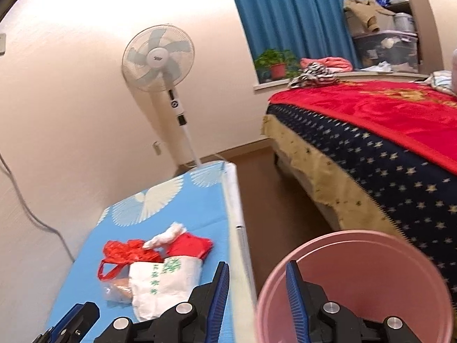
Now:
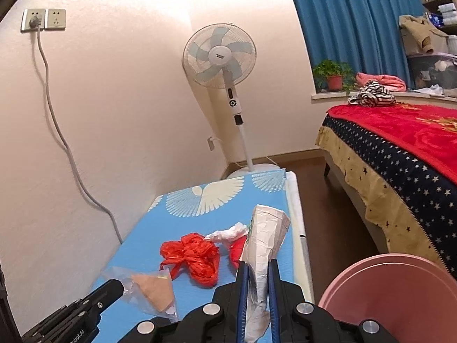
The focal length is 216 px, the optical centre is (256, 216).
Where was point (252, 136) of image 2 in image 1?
[198, 135]
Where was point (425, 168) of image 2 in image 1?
[366, 135]
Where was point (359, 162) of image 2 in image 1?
[302, 143]
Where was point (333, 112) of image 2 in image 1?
[274, 98]
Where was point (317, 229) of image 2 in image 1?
[268, 218]
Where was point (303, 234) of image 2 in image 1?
[240, 225]
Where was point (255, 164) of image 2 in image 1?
[203, 163]
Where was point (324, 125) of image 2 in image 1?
[268, 113]
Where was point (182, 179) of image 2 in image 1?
[129, 188]
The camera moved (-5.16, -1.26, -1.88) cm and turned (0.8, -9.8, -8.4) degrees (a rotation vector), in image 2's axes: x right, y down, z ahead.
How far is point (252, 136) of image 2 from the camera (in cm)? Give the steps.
In image 1: (198, 135)
Lens distortion: too large to triangulate
Depth by eye ≈ 154.0 cm
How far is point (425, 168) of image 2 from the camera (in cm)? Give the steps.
In image 1: (366, 135)
Lens distortion: too large to triangulate
Depth by eye ≈ 29.1 cm
